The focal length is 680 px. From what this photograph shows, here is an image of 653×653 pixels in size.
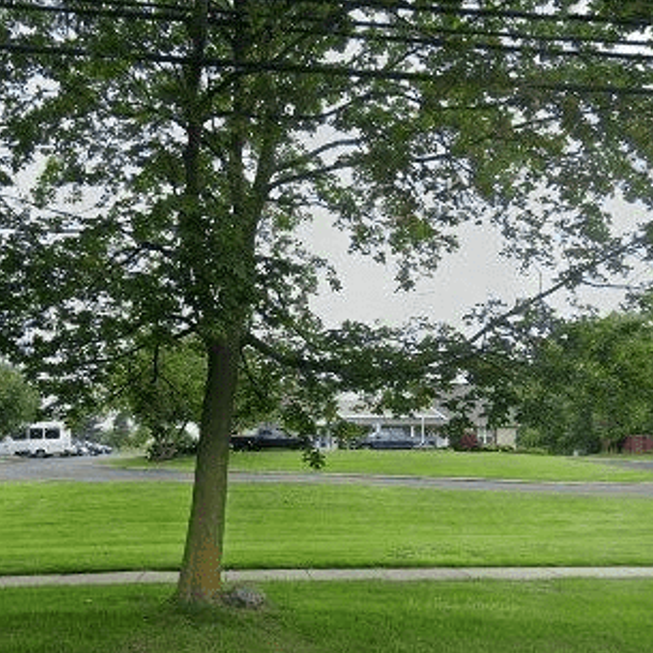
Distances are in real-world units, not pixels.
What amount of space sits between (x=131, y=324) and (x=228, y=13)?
2352mm

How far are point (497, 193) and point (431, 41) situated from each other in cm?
157

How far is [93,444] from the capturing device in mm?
54909

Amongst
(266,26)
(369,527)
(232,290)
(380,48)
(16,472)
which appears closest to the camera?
(232,290)

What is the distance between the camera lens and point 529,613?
665 centimetres

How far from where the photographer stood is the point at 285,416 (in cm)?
716

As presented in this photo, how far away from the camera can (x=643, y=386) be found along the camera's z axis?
5.92 m

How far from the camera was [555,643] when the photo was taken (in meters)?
5.57

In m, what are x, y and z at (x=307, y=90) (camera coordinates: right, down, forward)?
(-0.18, -1.78, 5.83)

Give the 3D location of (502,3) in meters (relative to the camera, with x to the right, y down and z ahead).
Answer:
(1.27, -2.32, 5.76)

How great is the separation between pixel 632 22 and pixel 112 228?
390cm

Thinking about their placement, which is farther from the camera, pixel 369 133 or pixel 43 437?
pixel 43 437

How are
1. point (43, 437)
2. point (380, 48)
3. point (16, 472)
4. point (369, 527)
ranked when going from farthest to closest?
point (43, 437)
point (16, 472)
point (369, 527)
point (380, 48)

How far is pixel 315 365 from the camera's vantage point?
638cm

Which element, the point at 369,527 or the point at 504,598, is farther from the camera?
the point at 369,527

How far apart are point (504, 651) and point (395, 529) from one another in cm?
899

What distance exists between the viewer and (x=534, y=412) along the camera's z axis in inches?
238

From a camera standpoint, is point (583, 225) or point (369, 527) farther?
point (369, 527)

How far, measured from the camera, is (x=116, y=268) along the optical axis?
504 cm

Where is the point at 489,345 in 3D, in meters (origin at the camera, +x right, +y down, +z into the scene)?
(1.39, 0.22, 6.10)

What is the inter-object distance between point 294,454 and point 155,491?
13985 mm

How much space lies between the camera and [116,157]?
5.88 meters

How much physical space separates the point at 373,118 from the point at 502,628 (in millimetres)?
4678
